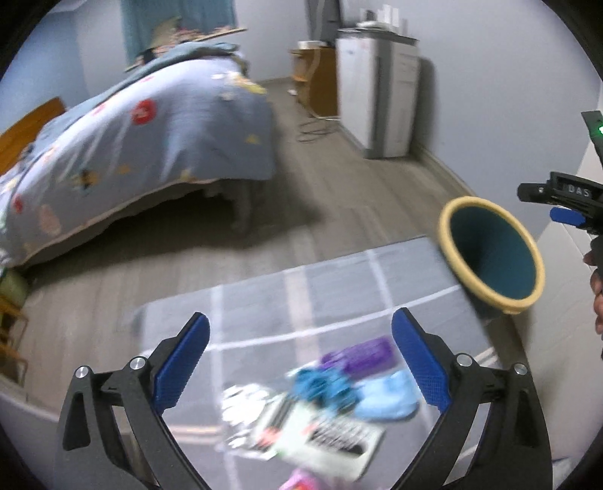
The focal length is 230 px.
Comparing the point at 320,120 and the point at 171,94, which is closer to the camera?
the point at 171,94

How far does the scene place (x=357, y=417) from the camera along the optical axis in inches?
8.45

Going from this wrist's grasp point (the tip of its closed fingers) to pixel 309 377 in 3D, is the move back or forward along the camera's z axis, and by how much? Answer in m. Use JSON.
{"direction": "forward", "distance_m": 0.087}

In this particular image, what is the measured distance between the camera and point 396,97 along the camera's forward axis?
0.755m

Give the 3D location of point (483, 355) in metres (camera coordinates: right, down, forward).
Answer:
(0.260, 0.152, 0.228)

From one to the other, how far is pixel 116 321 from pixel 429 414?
2.719 ft

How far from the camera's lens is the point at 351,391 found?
0.701 ft

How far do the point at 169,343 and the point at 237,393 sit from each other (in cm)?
22.1

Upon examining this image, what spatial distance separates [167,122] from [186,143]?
0.093 metres

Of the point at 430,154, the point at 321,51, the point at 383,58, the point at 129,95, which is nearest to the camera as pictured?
the point at 129,95

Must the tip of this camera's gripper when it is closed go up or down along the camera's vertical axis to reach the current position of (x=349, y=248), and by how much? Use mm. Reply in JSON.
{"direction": "up", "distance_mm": 38}

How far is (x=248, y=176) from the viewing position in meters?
0.618

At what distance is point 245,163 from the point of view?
1.924 ft

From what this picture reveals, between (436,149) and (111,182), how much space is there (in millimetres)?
1258

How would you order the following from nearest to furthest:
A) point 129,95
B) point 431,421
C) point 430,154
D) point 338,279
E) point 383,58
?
point 431,421 < point 338,279 < point 129,95 < point 383,58 < point 430,154

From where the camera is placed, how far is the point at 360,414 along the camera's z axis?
0.212 meters

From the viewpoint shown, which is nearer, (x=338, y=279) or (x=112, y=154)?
(x=338, y=279)

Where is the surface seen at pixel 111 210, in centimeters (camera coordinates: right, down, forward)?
(-65.0, -13.1, 59.1)

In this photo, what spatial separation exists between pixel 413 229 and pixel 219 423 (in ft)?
2.392

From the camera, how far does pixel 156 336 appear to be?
292 mm

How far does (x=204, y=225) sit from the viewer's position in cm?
77.7

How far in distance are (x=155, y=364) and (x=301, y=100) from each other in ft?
6.021

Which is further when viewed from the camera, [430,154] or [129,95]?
[430,154]

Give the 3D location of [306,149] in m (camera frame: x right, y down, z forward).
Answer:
(0.027, -0.493, 1.076)

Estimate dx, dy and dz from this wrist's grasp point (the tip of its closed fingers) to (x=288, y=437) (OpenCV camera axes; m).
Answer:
(-0.013, 0.169, 0.059)

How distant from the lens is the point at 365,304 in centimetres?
31.1

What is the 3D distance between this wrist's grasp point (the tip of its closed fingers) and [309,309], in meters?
0.190
